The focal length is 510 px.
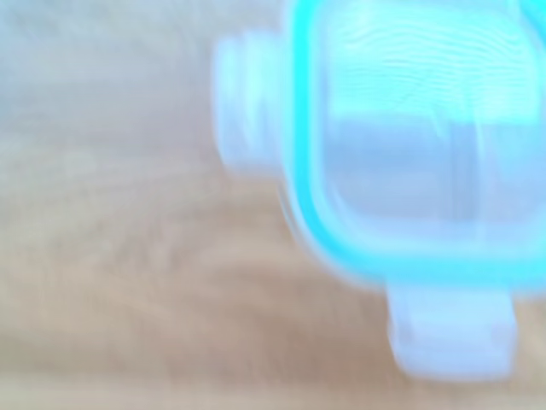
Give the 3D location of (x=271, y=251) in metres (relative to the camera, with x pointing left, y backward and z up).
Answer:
(0.005, -0.277, -0.024)

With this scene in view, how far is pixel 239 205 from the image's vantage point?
0.28 meters

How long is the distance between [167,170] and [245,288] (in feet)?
0.25

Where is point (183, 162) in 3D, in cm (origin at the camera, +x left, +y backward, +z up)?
(5.2, -27.6, 2.4)

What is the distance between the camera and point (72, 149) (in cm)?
27.0

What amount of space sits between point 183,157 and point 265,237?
0.202 feet

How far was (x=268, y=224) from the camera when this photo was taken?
279 mm

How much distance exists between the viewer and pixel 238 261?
0.27 m

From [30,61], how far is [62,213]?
83 millimetres

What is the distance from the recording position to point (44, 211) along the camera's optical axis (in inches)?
10.42

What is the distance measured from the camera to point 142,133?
27.4cm

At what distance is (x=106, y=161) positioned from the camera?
0.889ft

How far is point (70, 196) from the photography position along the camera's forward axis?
0.876ft

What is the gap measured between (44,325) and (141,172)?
0.294 ft

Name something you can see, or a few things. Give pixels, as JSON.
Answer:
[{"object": "lid", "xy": [409, 163]}]
